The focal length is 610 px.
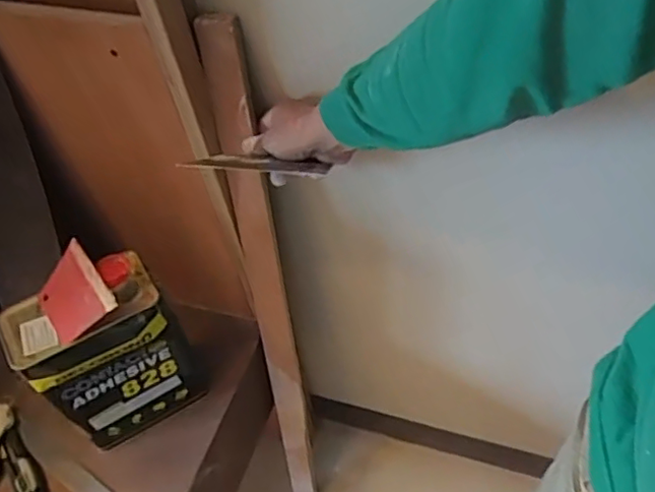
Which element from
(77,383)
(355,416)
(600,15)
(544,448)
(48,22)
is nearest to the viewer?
(600,15)

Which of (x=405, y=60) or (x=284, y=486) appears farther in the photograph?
(x=284, y=486)

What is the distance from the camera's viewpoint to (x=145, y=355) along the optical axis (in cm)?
77.6

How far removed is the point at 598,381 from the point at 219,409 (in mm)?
597

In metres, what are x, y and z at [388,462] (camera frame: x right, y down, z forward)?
(0.127, 0.448, 1.258)

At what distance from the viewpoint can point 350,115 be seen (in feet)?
1.739

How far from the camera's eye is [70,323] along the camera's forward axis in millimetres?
691

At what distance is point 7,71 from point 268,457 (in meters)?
0.902

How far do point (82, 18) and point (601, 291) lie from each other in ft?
2.021

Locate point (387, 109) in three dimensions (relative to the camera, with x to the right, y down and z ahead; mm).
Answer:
(49, -110, 490)

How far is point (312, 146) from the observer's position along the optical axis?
61.1 cm

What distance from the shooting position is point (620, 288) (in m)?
0.644

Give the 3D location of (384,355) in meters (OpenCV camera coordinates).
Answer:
(0.099, 0.190, 1.054)

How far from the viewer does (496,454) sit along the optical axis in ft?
3.928

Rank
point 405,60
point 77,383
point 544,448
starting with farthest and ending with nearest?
point 544,448
point 77,383
point 405,60

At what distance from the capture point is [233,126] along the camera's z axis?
72.8 centimetres

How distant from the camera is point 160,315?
74.3cm

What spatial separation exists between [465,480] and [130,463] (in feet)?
2.239

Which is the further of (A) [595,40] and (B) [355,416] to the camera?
(B) [355,416]

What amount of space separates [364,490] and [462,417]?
27.6 cm

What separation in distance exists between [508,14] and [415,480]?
108.2cm

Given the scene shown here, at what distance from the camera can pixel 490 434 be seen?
1135 mm
